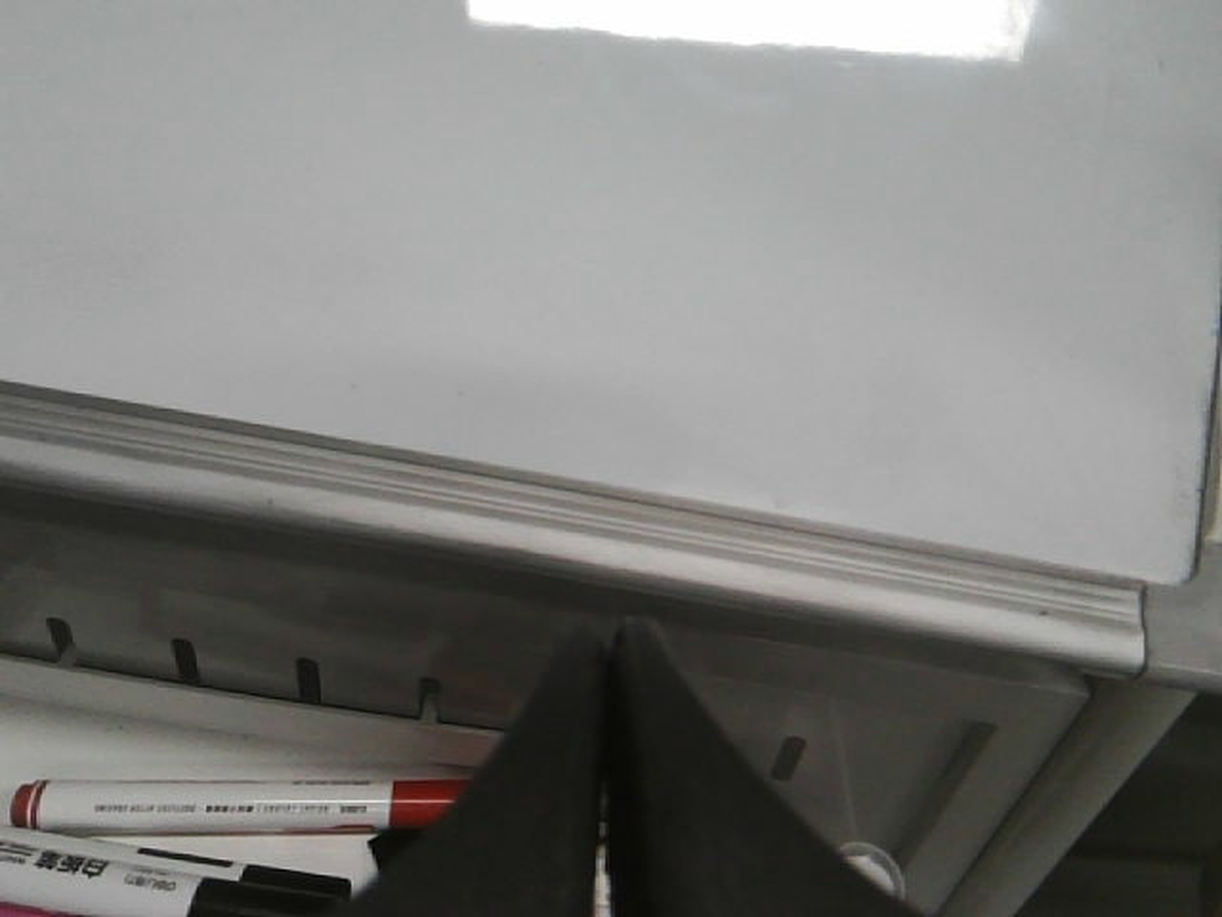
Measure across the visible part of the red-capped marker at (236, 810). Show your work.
True size ~ 1.6 cm
Edge pixels: (236, 783), (236, 834)
Size in the image = 834 - 783 = 51 px
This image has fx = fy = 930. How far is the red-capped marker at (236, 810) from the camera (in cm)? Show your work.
Depth = focal length * true size / size in the image = 930 * 1.6 / 51 = 29.2 cm
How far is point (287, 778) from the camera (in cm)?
30.6
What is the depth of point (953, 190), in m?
0.210
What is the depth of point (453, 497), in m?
0.199
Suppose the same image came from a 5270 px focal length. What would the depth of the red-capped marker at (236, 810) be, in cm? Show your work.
Depth = focal length * true size / size in the image = 5270 * 1.6 / 51 = 165.3 cm
